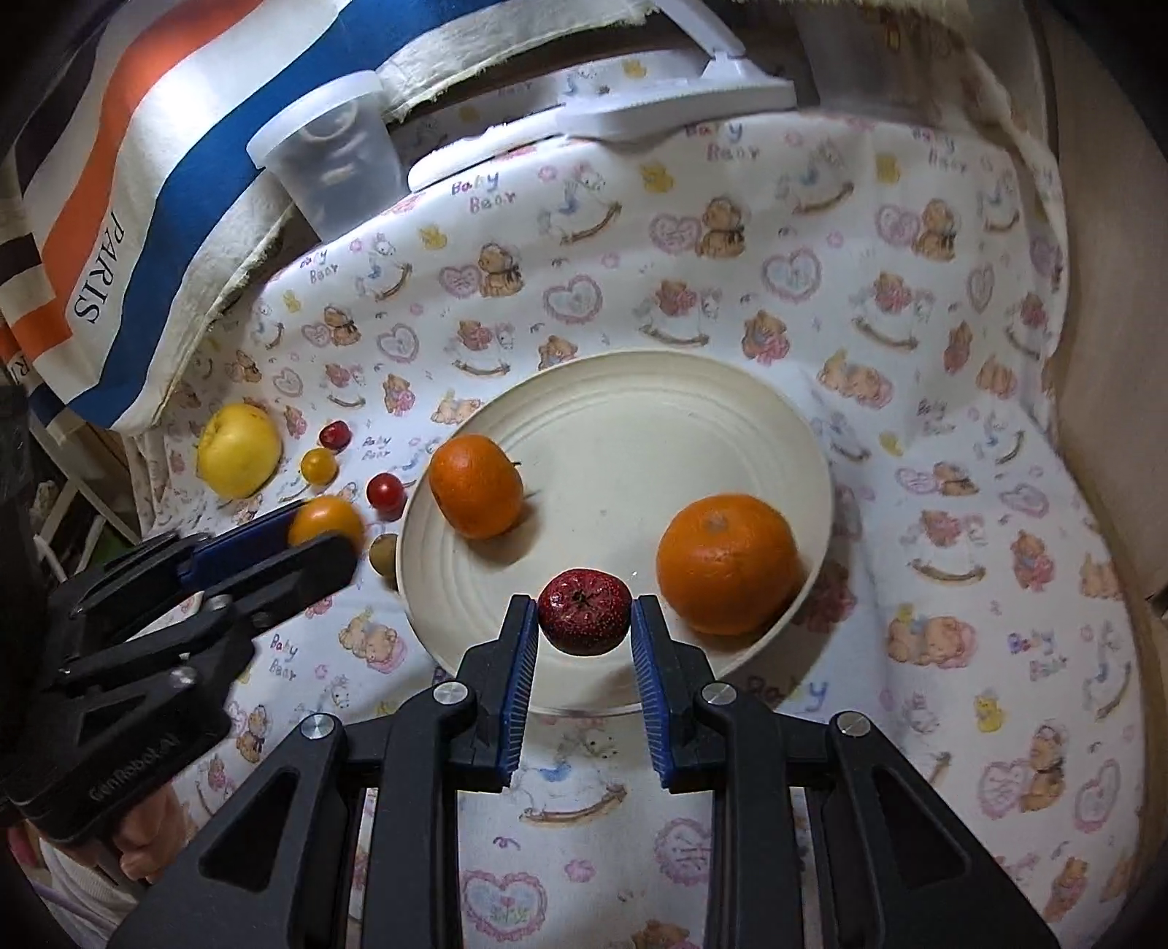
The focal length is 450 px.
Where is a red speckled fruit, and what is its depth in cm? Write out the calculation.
Pixel: (585, 610)
Edge pixels: (579, 656), (587, 568)
Apparent size = sqrt((587 - 579)^2 + (656 - 568)^2) = 88 px
Real size: about 2.5 cm
Distance = focal length * real size / apparent size = 450 * 2.5 / 88 = 12.8 cm
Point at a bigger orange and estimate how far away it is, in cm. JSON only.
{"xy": [727, 564], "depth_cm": 13.0}
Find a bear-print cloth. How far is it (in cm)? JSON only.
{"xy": [950, 453], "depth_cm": 20.5}
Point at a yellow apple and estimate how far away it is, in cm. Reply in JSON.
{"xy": [239, 451], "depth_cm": 29.6}
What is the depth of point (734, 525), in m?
0.137
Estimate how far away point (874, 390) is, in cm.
22.1
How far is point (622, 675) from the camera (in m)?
0.154
